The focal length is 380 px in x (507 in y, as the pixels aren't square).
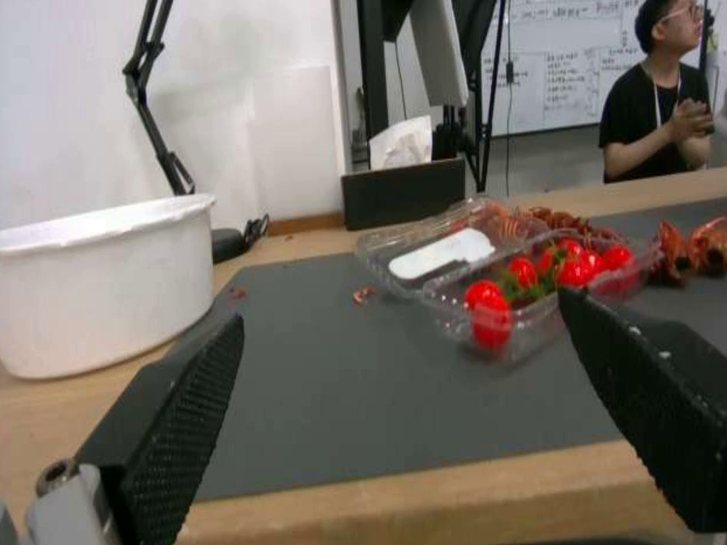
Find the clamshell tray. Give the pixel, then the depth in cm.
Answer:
(453, 304), 27.3 cm

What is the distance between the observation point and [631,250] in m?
0.327

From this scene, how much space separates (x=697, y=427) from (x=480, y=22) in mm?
1404

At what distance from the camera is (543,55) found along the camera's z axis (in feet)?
7.820

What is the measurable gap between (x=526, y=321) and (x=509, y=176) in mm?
2713

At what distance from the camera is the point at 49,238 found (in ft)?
1.402

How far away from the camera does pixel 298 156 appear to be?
29.08 inches

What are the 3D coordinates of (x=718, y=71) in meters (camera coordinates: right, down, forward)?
(2.353, -1.002, 2.486)

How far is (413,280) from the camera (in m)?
0.360

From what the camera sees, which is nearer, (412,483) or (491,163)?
(412,483)

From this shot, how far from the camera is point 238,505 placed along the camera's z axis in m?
0.180

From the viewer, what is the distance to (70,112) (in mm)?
743

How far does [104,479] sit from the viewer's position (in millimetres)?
68

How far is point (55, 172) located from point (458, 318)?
86.7 cm

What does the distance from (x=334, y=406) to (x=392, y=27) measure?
1.273m

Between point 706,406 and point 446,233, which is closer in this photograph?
point 706,406

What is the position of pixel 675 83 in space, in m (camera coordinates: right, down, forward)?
(1.413, -0.643, 1.698)

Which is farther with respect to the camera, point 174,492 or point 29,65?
point 29,65
